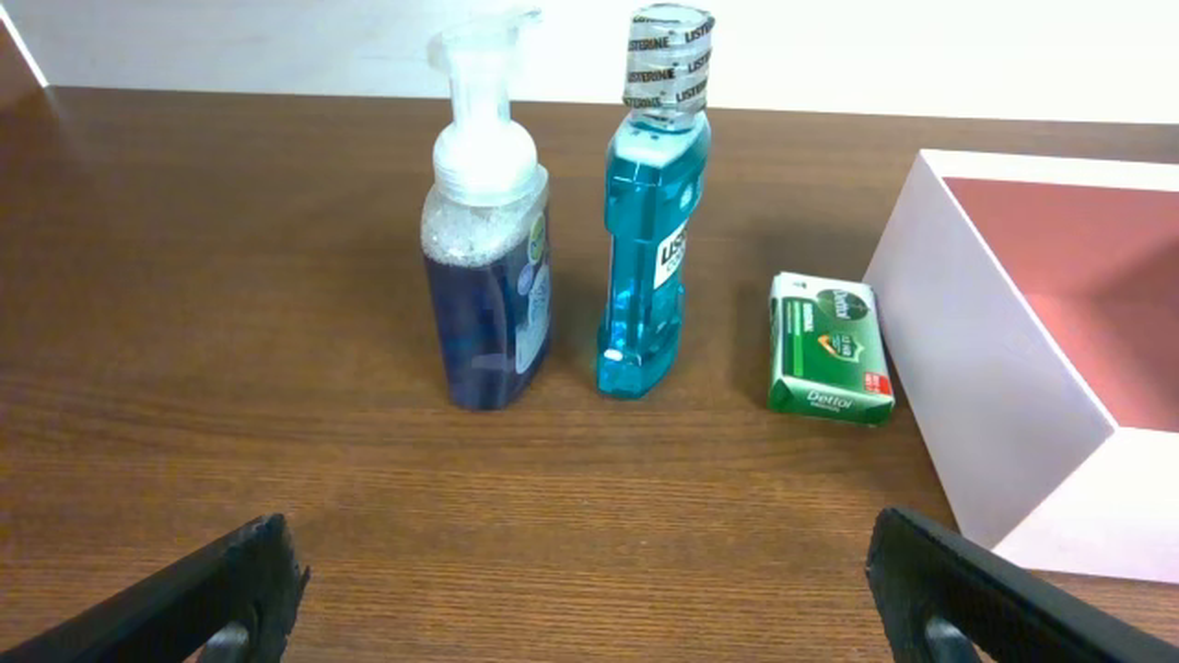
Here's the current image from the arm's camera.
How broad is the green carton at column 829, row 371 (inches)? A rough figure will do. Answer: Around 2 in, I'd say.
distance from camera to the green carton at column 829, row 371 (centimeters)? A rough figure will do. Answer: It's 29 cm away.
